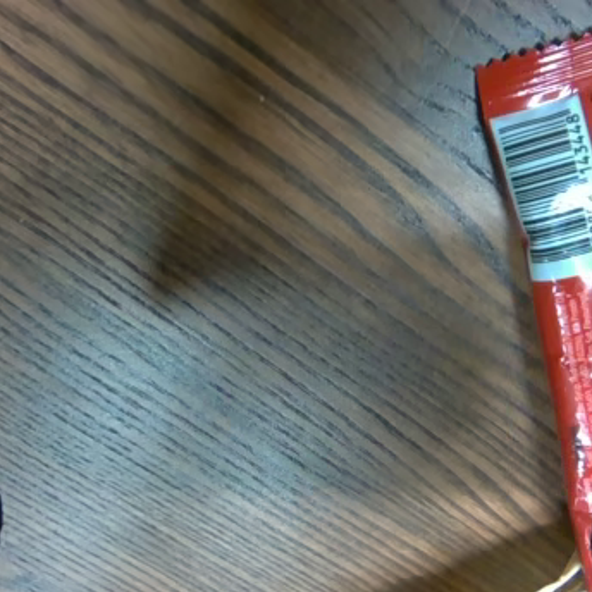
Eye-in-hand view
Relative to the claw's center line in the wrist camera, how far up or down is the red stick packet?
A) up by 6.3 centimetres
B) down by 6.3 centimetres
A)

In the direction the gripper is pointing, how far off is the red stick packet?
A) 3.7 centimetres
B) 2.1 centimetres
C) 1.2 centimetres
A)

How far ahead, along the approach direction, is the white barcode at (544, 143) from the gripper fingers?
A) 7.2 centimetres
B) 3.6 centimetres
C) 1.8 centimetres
B)

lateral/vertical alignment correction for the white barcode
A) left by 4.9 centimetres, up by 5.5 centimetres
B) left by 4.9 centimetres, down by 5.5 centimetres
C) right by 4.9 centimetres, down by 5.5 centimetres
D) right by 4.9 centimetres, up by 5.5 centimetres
D)

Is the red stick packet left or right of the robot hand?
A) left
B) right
B)

